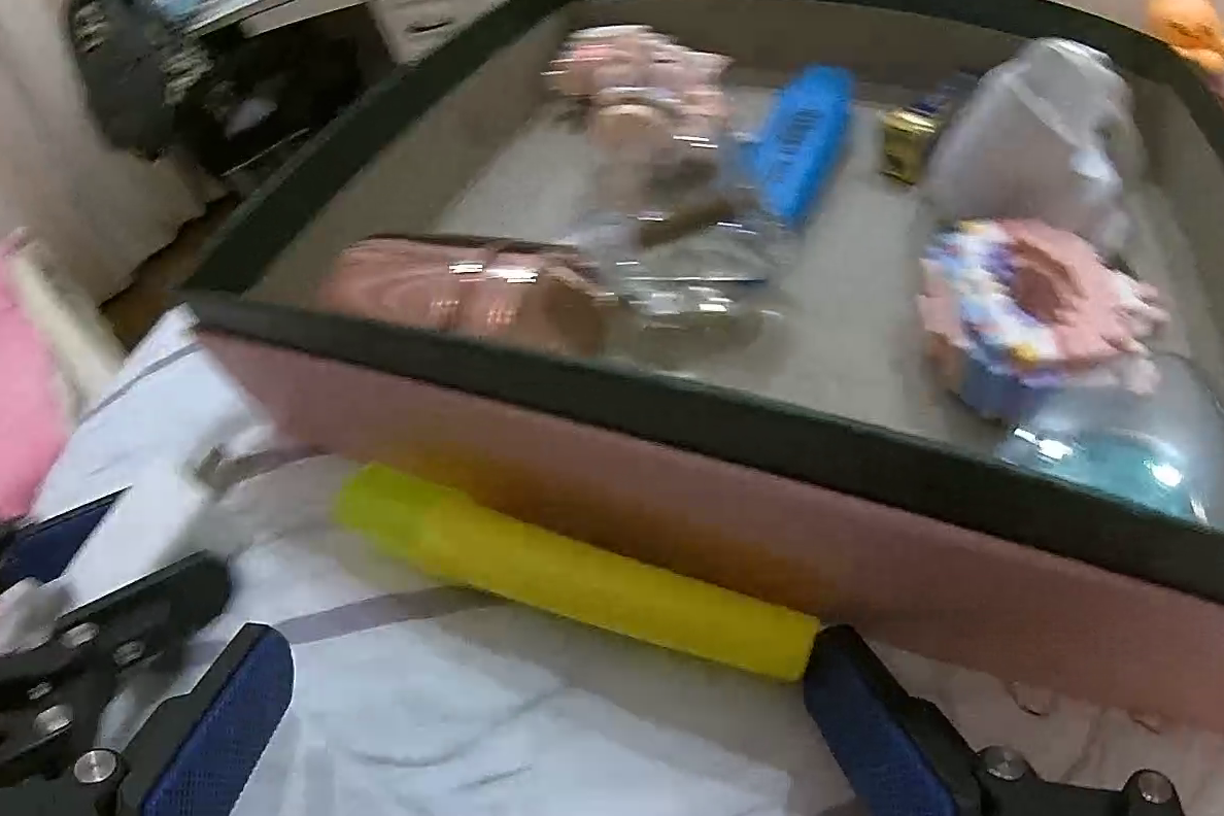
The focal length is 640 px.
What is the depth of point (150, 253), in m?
2.06
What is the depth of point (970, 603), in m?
0.08
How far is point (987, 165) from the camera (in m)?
0.12
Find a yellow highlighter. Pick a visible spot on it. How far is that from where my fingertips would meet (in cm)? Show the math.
Where the fingertips would meet: pixel (549, 631), depth ~ 12.9 cm
Yellow highlighter: pixel (421, 522), depth ~ 12.9 cm
Forward = object depth - fingertip depth = 12.9 - 12.9 = 0.0 cm
Right of the fingertips ~ -2.6 cm
Down from the fingertips ~ -2.3 cm
Straight-line distance = sqrt(forward**2 + right**2 + down**2) = sqrt(0.0**2 + (-2.6)**2 + (-2.3)**2) = 3.5 cm
